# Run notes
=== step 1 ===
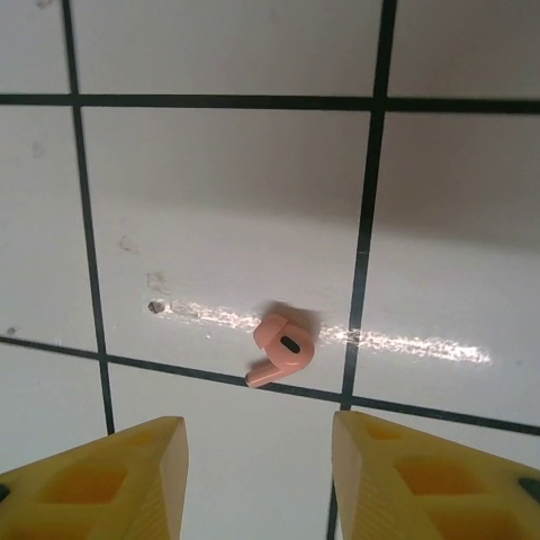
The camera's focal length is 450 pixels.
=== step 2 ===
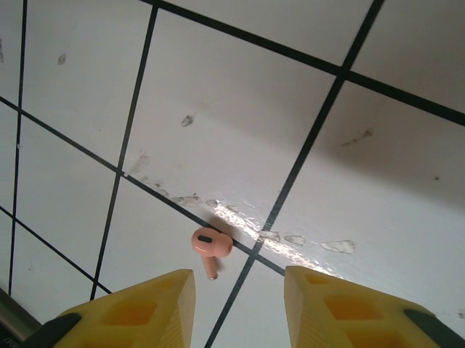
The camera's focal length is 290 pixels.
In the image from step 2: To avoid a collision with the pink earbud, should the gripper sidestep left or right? Right
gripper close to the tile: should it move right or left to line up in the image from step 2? Left
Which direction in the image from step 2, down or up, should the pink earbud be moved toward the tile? Up
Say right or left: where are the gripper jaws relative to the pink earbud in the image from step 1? Left
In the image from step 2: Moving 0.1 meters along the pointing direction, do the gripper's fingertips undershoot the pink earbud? No
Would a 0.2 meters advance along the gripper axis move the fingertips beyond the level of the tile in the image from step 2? Yes
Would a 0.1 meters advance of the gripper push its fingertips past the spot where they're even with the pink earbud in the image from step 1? Yes
